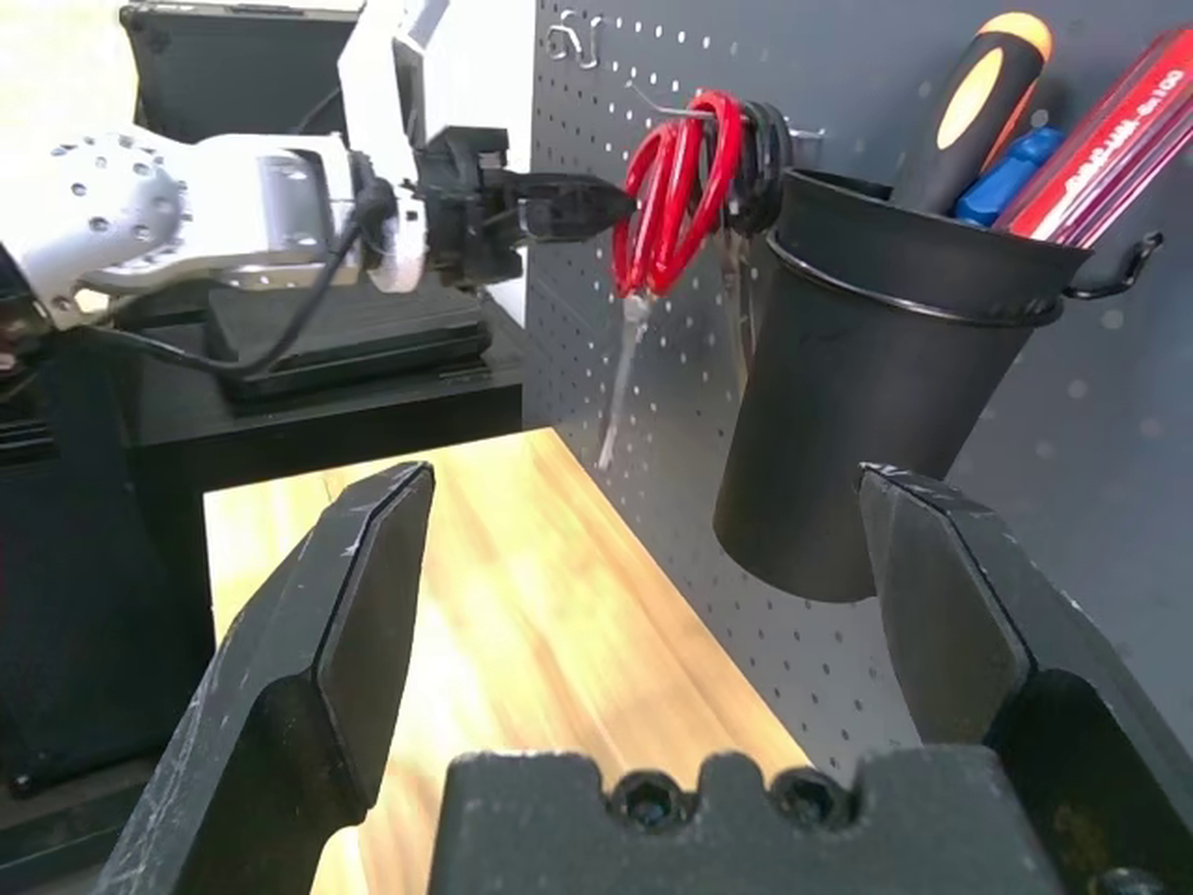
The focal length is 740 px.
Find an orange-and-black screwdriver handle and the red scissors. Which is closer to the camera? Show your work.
Orange-and-black screwdriver handle: pixel (983, 97), depth ≈ 21.4 cm
Red scissors: pixel (653, 252), depth ≈ 31.8 cm
Compare the depths: 21.4 < 31.8
Answer: orange-and-black screwdriver handle
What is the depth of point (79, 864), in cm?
84.2
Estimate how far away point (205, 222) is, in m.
0.26
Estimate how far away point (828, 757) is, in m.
0.39
